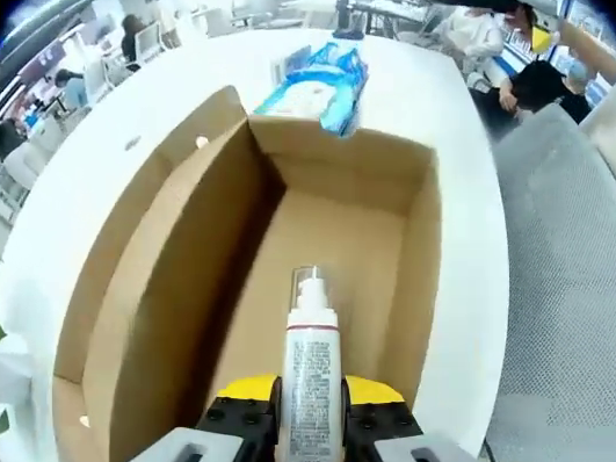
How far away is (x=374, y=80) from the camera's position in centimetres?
39.1

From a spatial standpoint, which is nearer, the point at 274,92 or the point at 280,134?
the point at 280,134

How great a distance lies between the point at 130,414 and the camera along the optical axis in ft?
0.292

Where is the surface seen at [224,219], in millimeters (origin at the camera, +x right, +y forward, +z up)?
(-65, 185, 10)

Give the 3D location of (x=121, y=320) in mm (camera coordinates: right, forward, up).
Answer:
(-126, 120, -54)

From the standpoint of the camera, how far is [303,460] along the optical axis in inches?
2.47

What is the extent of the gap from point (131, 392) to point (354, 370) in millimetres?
163

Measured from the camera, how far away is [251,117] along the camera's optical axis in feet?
0.607

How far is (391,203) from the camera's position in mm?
223

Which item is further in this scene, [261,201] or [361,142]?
[261,201]

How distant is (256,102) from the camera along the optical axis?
1.173 ft

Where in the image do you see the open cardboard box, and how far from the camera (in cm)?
[179, 275], 14.4 cm

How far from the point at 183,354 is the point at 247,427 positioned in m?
0.121

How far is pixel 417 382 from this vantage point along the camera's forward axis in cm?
8.8

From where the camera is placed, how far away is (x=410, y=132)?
1.002 feet

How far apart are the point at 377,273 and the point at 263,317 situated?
4.11 inches

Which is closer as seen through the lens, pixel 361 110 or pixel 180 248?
pixel 180 248

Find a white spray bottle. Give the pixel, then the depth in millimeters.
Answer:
(310,385), 89 millimeters

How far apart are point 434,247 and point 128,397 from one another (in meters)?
0.208
